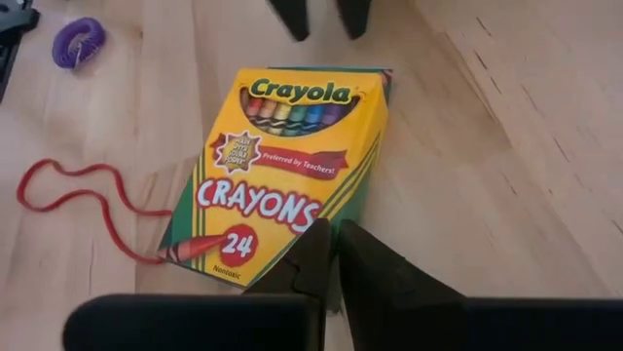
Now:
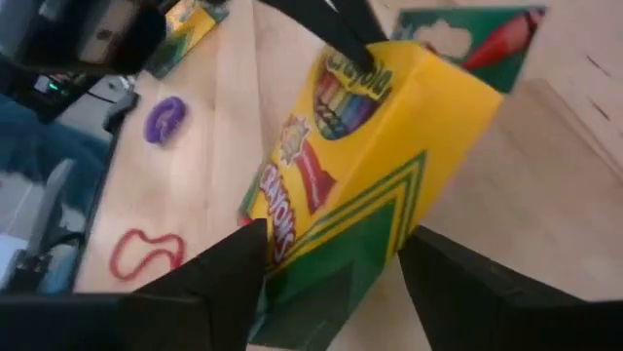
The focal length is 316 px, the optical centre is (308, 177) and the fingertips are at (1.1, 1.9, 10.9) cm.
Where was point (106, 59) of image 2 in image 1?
out of view
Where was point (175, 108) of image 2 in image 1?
[93, 31]
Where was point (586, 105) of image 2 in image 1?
[472, 55]
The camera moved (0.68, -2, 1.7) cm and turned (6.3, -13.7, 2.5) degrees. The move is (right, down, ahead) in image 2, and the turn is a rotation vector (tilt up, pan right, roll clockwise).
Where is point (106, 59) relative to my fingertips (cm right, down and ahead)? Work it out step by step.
Same point in image 1: out of view, so can't triangulate
Depth by eye ~ 13.7 cm
Right of the camera ~ -8.9 cm
Down from the camera ~ -5.2 cm
Offset = (right, down, depth) - fingertips = (-8.9, -5.2, 13.7) - (1.1, 1.9, 10.9) = (-10.0, -7.1, 2.8) cm
Would the fingertips close on that exact spot? no
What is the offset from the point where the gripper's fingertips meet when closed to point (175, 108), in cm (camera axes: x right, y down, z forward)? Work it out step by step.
Same point in image 1: (93, 31)
Lens distortion: small, but there's too little parallax to triangulate reliably
Depth by eye ~ 29.3 cm
Right of the camera = (x - centre x) * depth / focal length = (175 - 308) * 29.3 / 316 = -12.3 cm
Down from the camera = (y - centre y) * depth / focal length = (108 - 177) * 29.3 / 316 = -6.4 cm
Offset = (right, down, depth) - fingertips = (-12.3, -6.4, 29.3) - (1.1, 1.9, 10.9) = (-13.4, -8.3, 18.4) cm
Would the fingertips close on that exact spot? no
